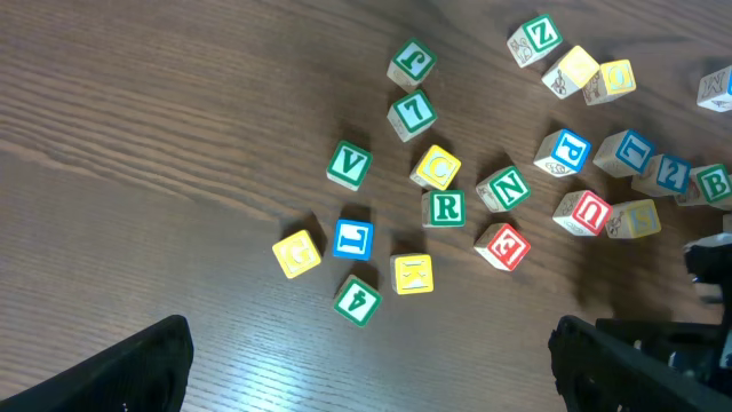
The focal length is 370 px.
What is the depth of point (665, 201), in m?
0.36
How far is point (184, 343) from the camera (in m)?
0.09
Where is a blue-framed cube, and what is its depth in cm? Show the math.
Location: (355, 232)
Endpoints: (335, 237), (372, 242)
Apparent size = sqrt((372 - 335)**2 + (242 - 237)**2) = 37 px
Actual size ~ 3.1 cm
Distance from the camera = focal length * actual size / apparent size = 370 * 3.1 / 37 = 31.0 cm
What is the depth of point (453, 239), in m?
0.34
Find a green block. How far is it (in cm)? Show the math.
Location: (357, 303)
Endpoints: (340, 289), (373, 312)
Apparent size = sqrt((373 - 340)**2 + (312 - 289)**2) = 40 px
Actual size ~ 3.2 cm
Distance from the camera = focal length * actual size / apparent size = 370 * 3.2 / 40 = 29.6 cm
